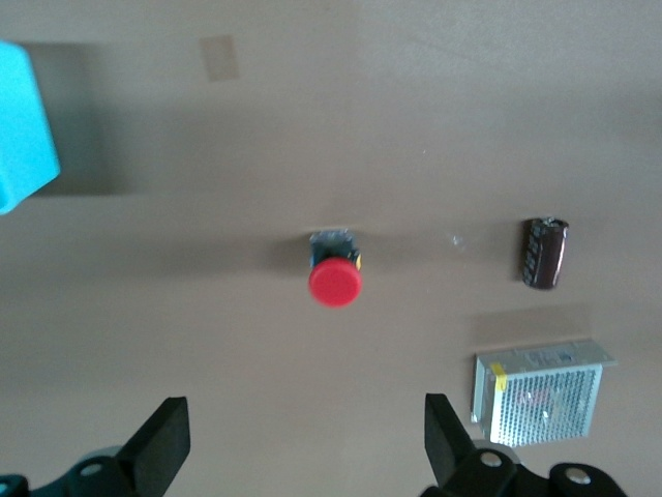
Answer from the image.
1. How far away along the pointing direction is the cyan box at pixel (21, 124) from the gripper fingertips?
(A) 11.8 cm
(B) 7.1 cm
(A)
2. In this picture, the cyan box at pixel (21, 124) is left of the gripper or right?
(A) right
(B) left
(B)
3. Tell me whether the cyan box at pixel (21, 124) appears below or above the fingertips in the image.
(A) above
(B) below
(A)
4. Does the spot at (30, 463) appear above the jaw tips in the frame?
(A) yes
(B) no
(B)
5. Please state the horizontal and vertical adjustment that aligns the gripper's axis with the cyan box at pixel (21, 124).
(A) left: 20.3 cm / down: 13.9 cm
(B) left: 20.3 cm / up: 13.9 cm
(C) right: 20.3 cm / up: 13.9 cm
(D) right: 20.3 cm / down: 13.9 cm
(B)
